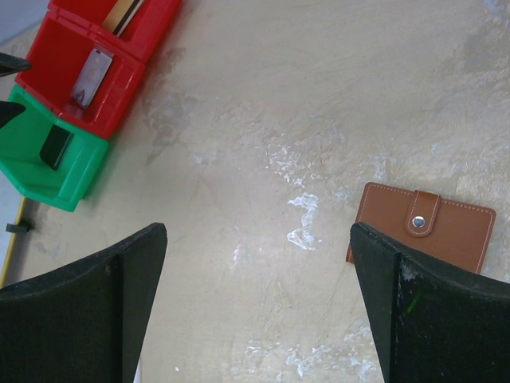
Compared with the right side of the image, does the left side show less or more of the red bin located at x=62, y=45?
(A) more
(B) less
(A)
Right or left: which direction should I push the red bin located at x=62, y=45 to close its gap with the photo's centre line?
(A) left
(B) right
(B)
